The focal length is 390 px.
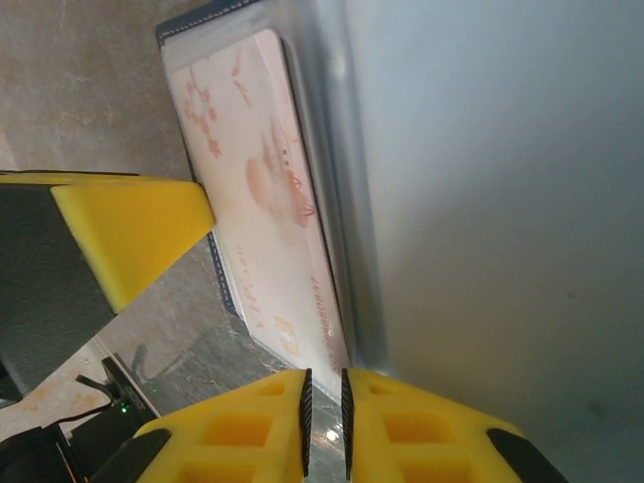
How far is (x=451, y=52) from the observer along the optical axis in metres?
0.065

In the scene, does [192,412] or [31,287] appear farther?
[31,287]

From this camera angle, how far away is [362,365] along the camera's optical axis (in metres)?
0.112

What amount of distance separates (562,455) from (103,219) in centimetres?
11.6

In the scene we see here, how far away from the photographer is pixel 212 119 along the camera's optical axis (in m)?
0.102

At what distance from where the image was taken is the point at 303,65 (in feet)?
0.287

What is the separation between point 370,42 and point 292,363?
9.3 centimetres

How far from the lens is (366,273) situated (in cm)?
9.7

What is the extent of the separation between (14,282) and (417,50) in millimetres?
107

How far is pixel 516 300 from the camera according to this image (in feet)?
0.235

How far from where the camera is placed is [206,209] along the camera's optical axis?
123 millimetres

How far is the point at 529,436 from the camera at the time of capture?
8.0cm

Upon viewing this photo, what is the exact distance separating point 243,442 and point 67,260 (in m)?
0.064

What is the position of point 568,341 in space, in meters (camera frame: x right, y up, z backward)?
(0.042, -0.018, -0.068)

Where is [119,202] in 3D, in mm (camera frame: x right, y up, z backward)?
(-54, 9, -102)
